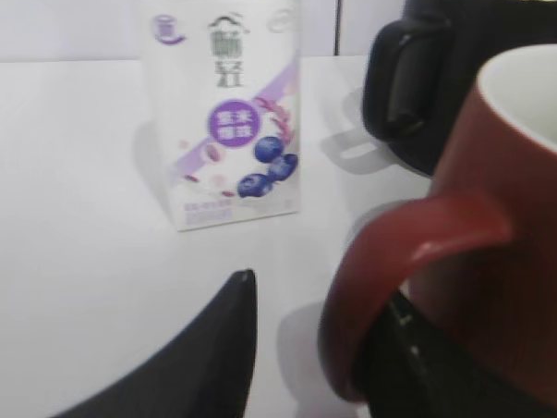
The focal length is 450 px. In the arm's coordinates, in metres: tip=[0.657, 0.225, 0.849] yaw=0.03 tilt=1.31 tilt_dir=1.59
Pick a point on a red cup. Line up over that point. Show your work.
Red cup: at (526, 214)
Going straight down, the gripper lands at: (300, 373)
Error right in the image ≈ 0.044 m
Error up in the image ≈ -0.002 m
Image right, in the arm's axes = (cos(yaw), sin(yaw)) = (cos(0.03), sin(0.03)) = (1.000, 0.030)
Image up, in the arm's axes = (-sin(yaw), cos(yaw)) = (-0.030, 1.000)
Move = error right × image right + error up × image up = 0.044 × (1.000, 0.030) + (-0.002) × (-0.030, 1.000) = (0.044, -0.001) m
New position = tip + move = (0.657, 0.225) + (0.044, -0.001) = (0.701, 0.224) m
Length of the move = √(0.044² + (-0.001)²) = 0.044 m
Lined up before the move (within 0.02 m)? 0.044 ≥ 0.02, so no
